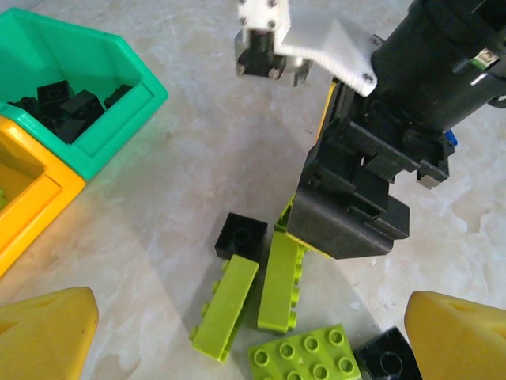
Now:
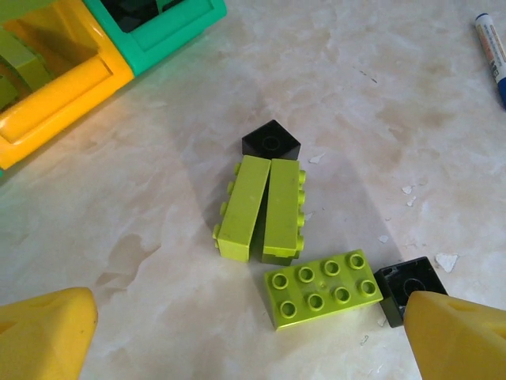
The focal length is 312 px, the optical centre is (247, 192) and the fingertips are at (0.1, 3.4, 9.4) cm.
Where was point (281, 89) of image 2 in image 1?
[234, 163]
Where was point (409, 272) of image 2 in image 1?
[384, 345]
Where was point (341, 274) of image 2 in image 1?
[321, 351]
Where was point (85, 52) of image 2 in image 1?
[34, 167]
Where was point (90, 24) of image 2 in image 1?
[32, 146]
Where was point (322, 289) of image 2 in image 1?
[301, 367]
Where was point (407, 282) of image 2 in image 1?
[383, 356]
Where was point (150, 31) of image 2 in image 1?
[95, 135]
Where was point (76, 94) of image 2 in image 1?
[28, 218]
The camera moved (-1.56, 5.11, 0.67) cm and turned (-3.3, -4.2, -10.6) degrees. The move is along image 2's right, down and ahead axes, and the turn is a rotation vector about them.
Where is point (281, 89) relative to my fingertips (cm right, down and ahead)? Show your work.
Match in image 1: (234, 163)
Lens distortion: small
Corrected for the turn = (234, 163) rotated by (3.3, 4.2, 10.6) degrees = (264, 145)
Shift in y = 145 - 89 = 56 px
Pixels from centre = 145 - 192 = -47 px
Depth = (focal length * move down - pixels from centre * move ahead) / shift = (312 * 5.11 - (-47) * 0.67) / 56 = (1594.32 - (-31.49)) / 56 = 1625.81 / 56 = 29.0 cm
Right of the camera = (x - centre x) * depth / focal length = (281 - 247) * 29.0 / 312 = 3.2 cm
Down from the camera = (y - centre y) * depth / focal length = (89 - 192) * 29.0 / 312 = -9.6 cm
Offset = (right, down, depth) - fingertips = (3.2, -9.6, 29.0) - (0.1, 3.4, 9.4) = (3.1, -13.0, 19.6) cm
Would the fingertips close on that exact spot? no
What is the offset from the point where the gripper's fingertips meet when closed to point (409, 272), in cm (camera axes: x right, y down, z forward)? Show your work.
Match in image 1: (384, 345)
Lens distortion: small
Corrected for the turn = (384, 345) rotated by (3.3, 4.2, 10.6) degrees = (378, 352)
Shift in y = 352 - 272 = 80 px
Pixels from centre = 352 - 192 = 160 px
Depth = (focal length * move down - pixels from centre * move ahead) / shift = (312 * 5.11 - 160 * 0.67) / 80 = (1594.32 - 107.2) / 80 = 1487.12 / 80 = 18.6 cm
Right of the camera = (x - centre x) * depth / focal length = (409 - 247) * 18.6 / 312 = 9.7 cm
Down from the camera = (y - centre y) * depth / focal length = (272 - 192) * 18.6 / 312 = 4.8 cm
Offset = (right, down, depth) - fingertips = (9.7, 4.8, 18.6) - (0.1, 3.4, 9.4) = (9.6, 1.4, 9.2) cm
Would the fingertips close on that exact spot? no
